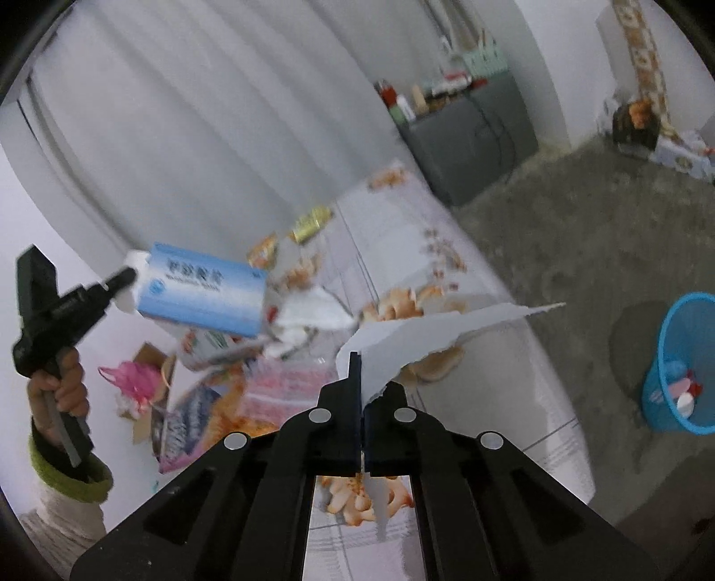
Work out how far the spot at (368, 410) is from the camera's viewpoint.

3.5 in

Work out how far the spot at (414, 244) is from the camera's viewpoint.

11.7 in

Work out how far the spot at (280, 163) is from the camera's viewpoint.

36.3 in

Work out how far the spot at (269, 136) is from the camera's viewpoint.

33.2 in

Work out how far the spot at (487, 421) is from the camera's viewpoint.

5.8 in

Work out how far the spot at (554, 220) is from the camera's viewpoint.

28.6 in

